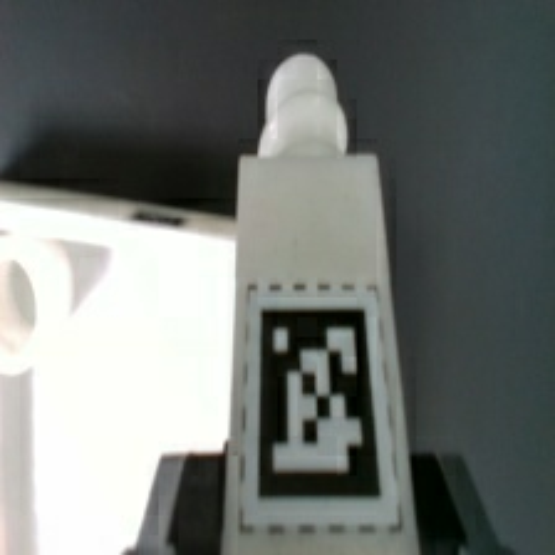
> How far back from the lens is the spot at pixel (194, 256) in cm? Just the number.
18.7
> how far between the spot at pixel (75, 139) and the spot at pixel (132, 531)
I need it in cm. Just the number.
11.7
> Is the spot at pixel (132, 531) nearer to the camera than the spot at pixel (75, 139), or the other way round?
spot at pixel (75, 139)
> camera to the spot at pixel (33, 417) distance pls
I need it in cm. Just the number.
19.6
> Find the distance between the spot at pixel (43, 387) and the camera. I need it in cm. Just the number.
19.4
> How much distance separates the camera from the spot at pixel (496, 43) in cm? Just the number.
18.1
